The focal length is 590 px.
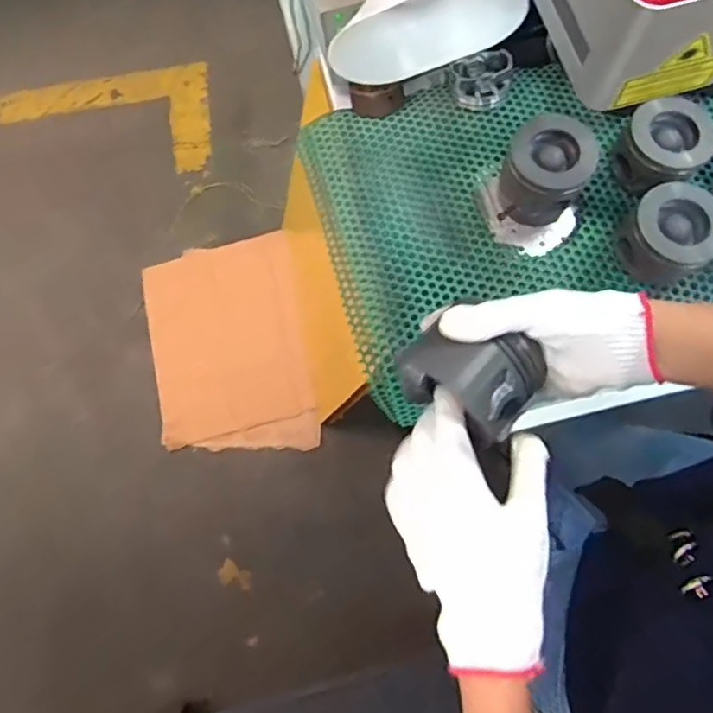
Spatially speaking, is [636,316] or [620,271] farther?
[620,271]

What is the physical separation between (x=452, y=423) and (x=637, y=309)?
14.5cm

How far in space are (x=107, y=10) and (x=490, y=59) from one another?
1606mm

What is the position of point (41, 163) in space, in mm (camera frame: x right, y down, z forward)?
(-928, -570, 1657)

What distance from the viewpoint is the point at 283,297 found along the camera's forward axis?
148.3 cm

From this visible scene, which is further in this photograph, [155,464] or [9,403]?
[9,403]

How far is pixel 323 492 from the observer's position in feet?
4.76

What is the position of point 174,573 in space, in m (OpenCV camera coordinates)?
(-0.408, 0.464, 1.428)

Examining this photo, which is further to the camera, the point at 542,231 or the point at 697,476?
the point at 542,231

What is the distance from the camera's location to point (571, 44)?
37.1cm

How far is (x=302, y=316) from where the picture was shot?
1476mm

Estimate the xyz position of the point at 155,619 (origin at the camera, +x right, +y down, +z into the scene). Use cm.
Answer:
(-43.8, 55.1, 141.3)

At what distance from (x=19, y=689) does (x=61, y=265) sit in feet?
3.10

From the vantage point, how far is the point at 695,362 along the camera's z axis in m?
0.41

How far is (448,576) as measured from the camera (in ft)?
1.42

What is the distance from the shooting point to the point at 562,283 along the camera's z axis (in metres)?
0.67

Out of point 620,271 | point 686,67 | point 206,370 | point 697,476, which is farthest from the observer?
point 206,370

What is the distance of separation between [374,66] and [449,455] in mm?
411

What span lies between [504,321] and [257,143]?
134.5 centimetres

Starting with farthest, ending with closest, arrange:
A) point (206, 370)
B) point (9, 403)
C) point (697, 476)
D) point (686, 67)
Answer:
point (9, 403), point (206, 370), point (697, 476), point (686, 67)

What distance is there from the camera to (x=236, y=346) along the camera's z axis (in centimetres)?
148.9

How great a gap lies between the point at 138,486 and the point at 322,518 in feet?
1.46

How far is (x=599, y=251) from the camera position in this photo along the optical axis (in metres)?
0.68
